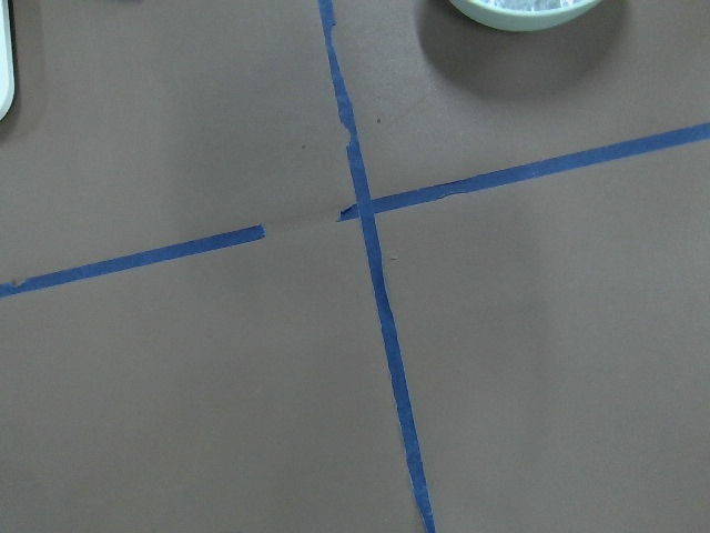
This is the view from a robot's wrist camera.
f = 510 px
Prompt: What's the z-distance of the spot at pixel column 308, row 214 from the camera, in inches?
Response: 13.9

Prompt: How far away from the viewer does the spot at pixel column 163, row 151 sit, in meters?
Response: 0.372

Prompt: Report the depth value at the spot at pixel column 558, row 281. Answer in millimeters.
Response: 328

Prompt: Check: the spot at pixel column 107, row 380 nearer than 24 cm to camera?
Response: no

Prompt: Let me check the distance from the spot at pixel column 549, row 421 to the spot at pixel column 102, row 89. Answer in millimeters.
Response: 391

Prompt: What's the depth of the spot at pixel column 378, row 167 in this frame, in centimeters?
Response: 35.0

